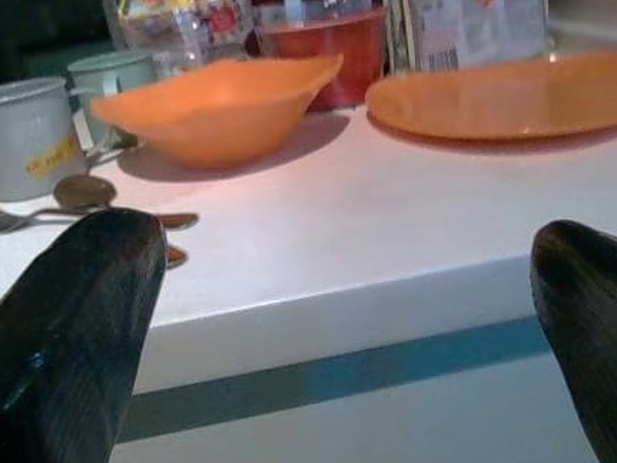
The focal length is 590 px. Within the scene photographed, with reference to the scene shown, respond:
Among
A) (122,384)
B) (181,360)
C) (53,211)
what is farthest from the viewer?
(53,211)

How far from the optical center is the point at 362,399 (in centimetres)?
30.4

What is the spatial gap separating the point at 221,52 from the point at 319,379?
0.421 m

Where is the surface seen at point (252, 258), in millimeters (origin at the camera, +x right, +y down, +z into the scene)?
(-28, 13, 298)

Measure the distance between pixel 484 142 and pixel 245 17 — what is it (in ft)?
1.066

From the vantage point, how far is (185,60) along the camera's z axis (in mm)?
604

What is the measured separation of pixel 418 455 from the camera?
1.069 ft

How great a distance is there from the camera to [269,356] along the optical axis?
267mm

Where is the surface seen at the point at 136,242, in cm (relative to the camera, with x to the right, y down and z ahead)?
(-2.6, 0.2, 8.9)

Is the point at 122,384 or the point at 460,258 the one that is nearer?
the point at 122,384

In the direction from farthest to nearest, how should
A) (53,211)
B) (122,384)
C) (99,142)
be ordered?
(99,142), (53,211), (122,384)

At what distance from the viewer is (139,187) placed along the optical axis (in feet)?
1.404

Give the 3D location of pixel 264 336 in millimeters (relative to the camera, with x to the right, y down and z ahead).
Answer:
(-20, 46, 263)

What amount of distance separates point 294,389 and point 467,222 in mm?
121

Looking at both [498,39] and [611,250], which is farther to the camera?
[498,39]

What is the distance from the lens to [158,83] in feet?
1.658

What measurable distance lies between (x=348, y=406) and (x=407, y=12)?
1.249 feet

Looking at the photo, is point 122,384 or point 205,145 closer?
point 122,384

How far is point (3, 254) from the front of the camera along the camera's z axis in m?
0.353

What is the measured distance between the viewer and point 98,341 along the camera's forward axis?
0.238ft

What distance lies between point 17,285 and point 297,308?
19.1 centimetres

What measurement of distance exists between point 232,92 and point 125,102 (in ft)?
0.311

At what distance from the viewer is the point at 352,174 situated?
1.265 ft
